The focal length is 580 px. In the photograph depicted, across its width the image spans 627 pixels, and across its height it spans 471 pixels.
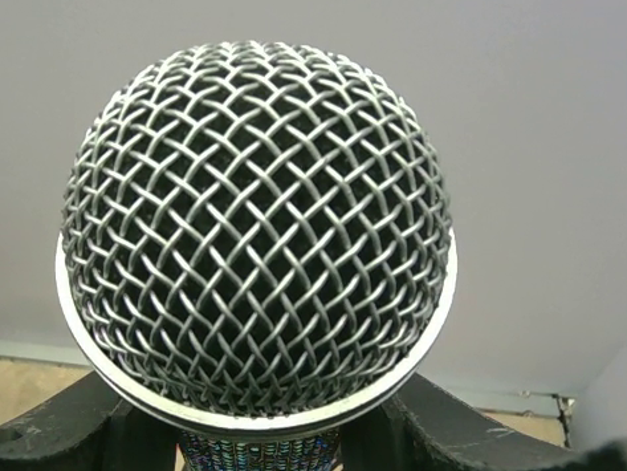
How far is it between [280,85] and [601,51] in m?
0.389

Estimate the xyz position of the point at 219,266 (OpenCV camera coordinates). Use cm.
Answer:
(-1.2, 0.4, 7.0)

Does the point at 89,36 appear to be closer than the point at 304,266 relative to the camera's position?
No

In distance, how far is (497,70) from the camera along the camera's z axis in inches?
16.28

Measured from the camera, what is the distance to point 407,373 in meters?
0.086

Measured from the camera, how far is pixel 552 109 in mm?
431

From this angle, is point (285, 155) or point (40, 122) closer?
point (285, 155)

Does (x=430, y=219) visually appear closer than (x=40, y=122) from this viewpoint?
Yes

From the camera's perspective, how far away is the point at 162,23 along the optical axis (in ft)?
1.322

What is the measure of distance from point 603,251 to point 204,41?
379mm

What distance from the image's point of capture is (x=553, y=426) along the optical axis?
25.47 inches

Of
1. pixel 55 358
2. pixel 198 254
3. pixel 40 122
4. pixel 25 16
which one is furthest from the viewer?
pixel 55 358

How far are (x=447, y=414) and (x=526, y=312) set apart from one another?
20.88 inches

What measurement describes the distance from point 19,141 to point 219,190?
1.556 feet

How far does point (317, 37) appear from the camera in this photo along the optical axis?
0.405 m

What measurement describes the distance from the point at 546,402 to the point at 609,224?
261 millimetres

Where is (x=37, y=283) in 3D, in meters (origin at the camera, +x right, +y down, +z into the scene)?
(-0.299, 0.051, 0.598)

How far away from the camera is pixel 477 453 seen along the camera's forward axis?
0.075 metres

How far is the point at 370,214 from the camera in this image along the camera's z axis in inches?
2.95

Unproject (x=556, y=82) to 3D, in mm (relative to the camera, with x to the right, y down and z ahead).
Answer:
(167, -106, 418)

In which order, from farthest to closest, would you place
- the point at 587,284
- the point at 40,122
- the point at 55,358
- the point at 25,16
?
the point at 55,358, the point at 587,284, the point at 40,122, the point at 25,16

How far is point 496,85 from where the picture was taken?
1.380ft

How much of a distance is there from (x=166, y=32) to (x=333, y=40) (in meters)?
0.119
